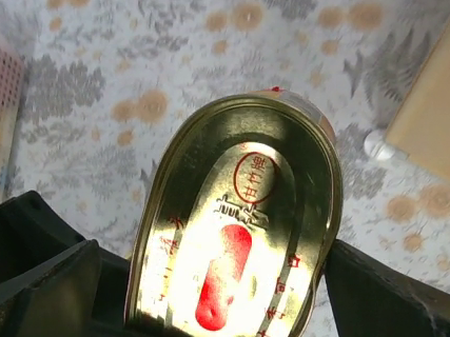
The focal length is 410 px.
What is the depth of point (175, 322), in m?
0.17
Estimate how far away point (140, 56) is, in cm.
56.5
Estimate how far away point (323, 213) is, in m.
0.14
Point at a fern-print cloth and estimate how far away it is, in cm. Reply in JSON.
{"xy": [131, 39], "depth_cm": 57.3}
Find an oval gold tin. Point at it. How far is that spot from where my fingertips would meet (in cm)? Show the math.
Where the fingertips would meet: pixel (211, 248), depth: about 14.9 cm
Oval gold tin: pixel (250, 165), depth: about 14.6 cm
Forward = object depth - fingertip depth = 14.6 - 14.9 = -0.3 cm
Right of the fingertips: about 1.4 cm
Down from the fingertips: about -2.9 cm
Distance = sqrt(forward^2 + right^2 + down^2) = sqrt((-0.3)^2 + 1.4^2 + (-2.9)^2) = 3.2 cm
